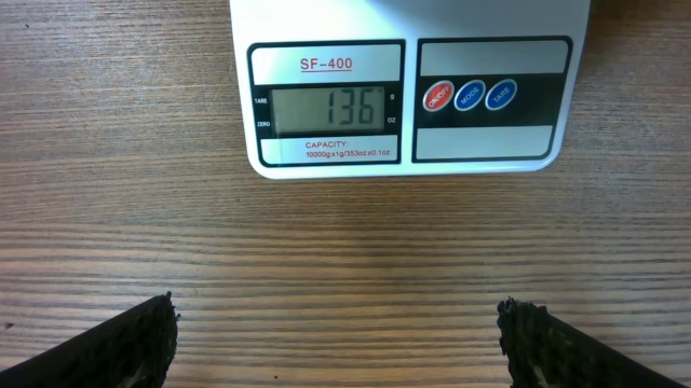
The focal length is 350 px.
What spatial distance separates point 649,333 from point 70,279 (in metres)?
0.354

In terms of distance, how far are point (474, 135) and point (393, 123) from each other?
3.9 centimetres

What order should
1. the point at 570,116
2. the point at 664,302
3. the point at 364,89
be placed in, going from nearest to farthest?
1. the point at 364,89
2. the point at 570,116
3. the point at 664,302

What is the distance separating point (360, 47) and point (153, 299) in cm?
12.2

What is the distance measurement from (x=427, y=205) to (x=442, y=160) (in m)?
0.032

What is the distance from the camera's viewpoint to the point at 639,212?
196 mm

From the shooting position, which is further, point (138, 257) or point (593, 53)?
point (138, 257)

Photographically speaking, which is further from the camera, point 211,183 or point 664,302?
point 664,302

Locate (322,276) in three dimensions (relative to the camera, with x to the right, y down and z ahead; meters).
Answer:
(-0.014, 0.048, 0.204)

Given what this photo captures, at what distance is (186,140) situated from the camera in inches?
7.14

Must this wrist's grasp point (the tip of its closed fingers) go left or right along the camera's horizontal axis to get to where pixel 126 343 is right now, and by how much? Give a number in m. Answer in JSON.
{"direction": "left", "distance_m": 0.047}

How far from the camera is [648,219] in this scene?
0.197 m

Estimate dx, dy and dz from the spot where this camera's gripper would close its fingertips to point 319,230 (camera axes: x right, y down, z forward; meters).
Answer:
(-0.015, -0.014, 0.101)

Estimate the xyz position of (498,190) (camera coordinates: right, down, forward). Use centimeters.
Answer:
(8.3, -0.3, 19.1)

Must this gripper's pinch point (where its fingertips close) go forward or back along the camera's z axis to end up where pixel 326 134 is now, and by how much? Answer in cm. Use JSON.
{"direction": "forward", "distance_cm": 6.9}

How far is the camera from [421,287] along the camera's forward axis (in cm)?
20.7

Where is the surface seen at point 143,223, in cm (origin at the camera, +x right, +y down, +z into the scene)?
(-11.3, 1.6, 19.4)

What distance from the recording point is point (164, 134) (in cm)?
18.0

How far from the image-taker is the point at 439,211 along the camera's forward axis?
194 mm

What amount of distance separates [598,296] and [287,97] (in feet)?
0.705

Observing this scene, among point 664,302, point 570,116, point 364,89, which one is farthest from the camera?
point 664,302

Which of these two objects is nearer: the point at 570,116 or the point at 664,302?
the point at 570,116

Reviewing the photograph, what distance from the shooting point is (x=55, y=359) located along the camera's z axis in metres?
0.060

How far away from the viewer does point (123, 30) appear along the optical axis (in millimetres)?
166

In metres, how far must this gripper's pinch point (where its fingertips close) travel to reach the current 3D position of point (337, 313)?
0.122

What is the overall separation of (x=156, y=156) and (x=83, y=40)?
0.206 feet

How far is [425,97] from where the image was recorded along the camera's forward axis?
15.9cm
